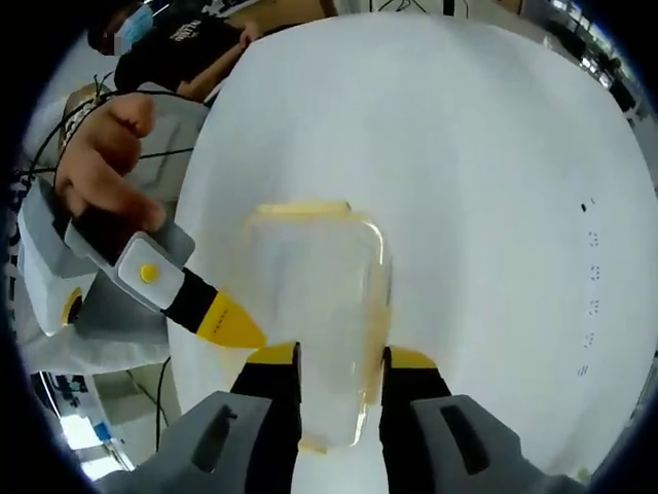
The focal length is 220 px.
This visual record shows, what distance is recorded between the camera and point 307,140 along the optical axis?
0.761 ft

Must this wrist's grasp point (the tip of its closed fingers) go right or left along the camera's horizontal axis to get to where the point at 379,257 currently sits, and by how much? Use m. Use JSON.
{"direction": "right", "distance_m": 0.027}

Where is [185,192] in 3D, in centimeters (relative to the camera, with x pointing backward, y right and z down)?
(-27.9, -24.3, -9.2)

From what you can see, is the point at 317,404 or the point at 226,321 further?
the point at 317,404

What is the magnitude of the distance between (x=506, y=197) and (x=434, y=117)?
120mm

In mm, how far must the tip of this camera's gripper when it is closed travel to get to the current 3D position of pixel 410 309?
75

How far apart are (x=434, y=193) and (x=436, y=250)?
0.055 m

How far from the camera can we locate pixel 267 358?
0.285 ft

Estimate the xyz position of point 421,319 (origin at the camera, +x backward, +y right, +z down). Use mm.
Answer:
(-176, 75, 62)

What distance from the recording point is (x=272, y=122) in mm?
252

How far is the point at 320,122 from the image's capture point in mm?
232

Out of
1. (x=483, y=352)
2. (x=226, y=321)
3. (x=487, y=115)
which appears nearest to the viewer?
(x=226, y=321)

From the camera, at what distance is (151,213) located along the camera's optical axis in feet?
0.247

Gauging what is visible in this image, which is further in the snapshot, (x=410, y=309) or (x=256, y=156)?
(x=256, y=156)

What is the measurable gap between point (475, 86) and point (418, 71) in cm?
8.4

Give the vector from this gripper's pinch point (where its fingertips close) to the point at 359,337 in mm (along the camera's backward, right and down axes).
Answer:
(-60, 9, 24)

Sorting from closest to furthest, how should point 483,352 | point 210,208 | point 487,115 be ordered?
point 483,352 < point 487,115 < point 210,208

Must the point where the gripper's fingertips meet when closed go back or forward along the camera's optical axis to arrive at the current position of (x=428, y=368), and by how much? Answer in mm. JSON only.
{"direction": "back", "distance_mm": 53}

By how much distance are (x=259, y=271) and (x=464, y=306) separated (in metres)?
0.207

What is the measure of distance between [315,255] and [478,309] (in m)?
0.165

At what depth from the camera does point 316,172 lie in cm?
22.2

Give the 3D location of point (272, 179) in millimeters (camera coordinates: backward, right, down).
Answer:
(-235, -74, -82)

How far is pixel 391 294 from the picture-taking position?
0.186m

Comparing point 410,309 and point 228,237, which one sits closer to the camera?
point 410,309

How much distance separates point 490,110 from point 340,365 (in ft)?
1.139

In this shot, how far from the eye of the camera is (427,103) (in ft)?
0.667

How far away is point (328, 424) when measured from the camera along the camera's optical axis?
0.179m
